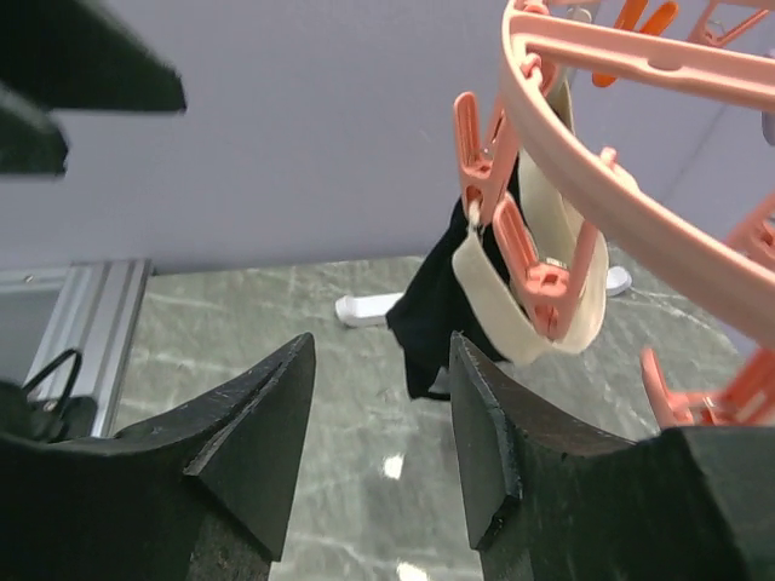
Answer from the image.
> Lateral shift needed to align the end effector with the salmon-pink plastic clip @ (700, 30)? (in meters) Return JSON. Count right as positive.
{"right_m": 0.195}
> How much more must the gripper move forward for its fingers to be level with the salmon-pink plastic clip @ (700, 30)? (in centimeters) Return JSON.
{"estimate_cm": 23.4}
